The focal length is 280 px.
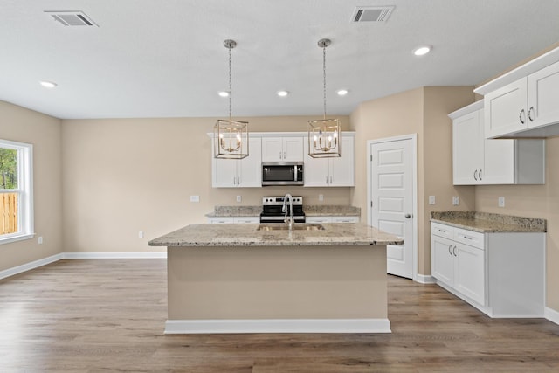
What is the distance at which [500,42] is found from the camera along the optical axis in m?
2.74

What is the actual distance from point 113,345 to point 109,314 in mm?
712

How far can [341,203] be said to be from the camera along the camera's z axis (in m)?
5.31

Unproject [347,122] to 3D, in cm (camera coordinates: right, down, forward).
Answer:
(131, -124, 538)

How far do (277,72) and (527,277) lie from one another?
351cm

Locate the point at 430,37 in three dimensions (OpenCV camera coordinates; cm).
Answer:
(144, -142, 264)

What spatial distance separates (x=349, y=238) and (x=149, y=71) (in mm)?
2970

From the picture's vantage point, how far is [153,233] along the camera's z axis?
5426 mm

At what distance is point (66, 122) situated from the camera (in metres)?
5.43

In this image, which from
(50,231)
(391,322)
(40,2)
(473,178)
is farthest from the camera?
(50,231)

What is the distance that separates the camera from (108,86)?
149 inches

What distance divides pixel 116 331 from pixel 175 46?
111 inches

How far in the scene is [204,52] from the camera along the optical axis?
9.44 ft

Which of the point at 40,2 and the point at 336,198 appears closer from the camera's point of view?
the point at 40,2

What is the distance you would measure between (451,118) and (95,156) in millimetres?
6206

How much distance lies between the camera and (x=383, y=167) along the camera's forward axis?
434cm

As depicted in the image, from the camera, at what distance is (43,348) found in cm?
239

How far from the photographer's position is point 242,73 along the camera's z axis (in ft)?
11.2

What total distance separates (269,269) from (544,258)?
2.80m

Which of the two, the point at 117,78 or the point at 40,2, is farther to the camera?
the point at 117,78

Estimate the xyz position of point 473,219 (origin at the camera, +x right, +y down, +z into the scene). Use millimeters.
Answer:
(2659, 454, 3793)

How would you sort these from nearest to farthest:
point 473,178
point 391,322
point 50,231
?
1. point 391,322
2. point 473,178
3. point 50,231

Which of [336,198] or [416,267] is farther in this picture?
[336,198]
